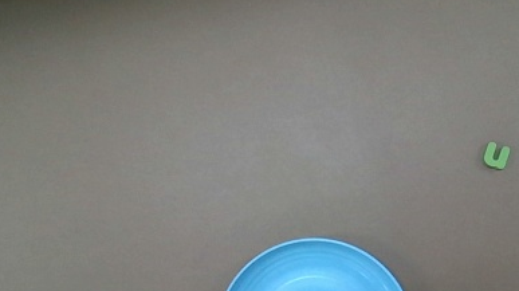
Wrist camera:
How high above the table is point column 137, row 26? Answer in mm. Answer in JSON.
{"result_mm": 0}
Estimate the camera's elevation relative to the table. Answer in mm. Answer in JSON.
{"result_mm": 542}
